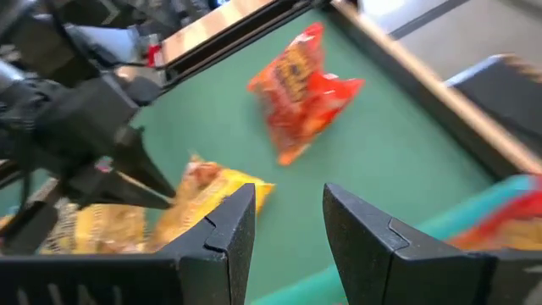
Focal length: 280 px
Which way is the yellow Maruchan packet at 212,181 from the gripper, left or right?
Hmm, left.
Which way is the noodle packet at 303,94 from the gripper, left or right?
Hmm, right.
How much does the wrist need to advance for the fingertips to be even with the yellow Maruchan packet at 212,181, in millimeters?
Approximately 186 mm.
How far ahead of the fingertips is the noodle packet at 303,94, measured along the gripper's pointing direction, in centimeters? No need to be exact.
21 cm along the approach axis.
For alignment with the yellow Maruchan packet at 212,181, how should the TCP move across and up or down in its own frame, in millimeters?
It's 76 mm to the left and 87 mm down in the gripper's frame.
